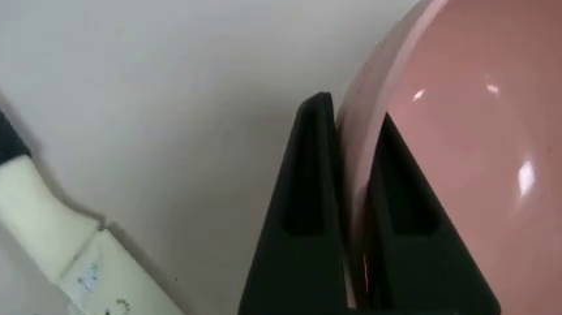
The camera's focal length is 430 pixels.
- the surface at (x=189, y=11) farther than the surface at (x=412, y=228) by: 139 mm
- point-to-point distance the pink bowl at (x=548, y=116)–the surface at (x=12, y=313): 210 mm
- the pink bowl at (x=548, y=116) depth estimate: 155 mm
- farther one between the surface at (x=424, y=13) and the surface at (x=12, y=313): the surface at (x=12, y=313)
- the surface at (x=189, y=11) to the surface at (x=502, y=56) straight line: 152 mm
